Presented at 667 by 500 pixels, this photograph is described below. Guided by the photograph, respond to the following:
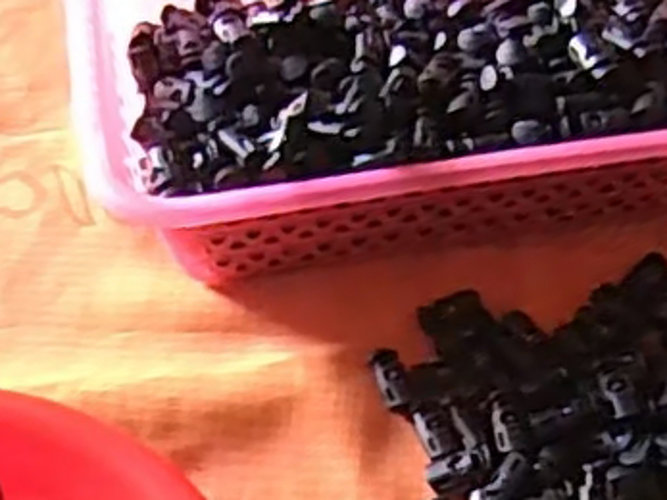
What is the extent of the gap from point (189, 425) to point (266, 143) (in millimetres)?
114

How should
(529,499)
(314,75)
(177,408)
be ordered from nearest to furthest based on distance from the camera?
(529,499) < (177,408) < (314,75)

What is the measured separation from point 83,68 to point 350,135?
119 mm

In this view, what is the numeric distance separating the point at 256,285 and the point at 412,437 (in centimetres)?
10.0

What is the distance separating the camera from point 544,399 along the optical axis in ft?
1.40

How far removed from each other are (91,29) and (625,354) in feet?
0.85

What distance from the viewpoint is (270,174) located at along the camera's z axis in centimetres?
42.9

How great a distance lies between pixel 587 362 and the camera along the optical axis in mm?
442

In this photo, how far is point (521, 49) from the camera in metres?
0.47

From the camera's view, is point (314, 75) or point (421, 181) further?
point (314, 75)

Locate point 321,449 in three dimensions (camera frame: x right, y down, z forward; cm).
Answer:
(-0.4, 7.8, 43.2)

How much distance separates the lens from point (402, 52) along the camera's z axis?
47.6 centimetres

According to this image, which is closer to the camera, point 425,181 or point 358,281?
point 425,181

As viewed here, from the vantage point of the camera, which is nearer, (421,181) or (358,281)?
(421,181)

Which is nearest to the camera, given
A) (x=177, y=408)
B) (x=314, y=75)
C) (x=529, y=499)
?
(x=529, y=499)

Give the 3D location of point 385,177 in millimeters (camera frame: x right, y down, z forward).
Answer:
(20, -28, 430)

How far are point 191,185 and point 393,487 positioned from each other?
5.58 inches

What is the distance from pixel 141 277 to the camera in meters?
0.49

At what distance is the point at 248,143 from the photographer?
1.440 ft

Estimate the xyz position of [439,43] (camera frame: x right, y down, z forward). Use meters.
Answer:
(0.047, -0.091, 0.494)

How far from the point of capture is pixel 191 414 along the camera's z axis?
0.44 metres

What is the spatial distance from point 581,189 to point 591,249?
0.03m

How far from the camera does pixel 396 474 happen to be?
425 mm
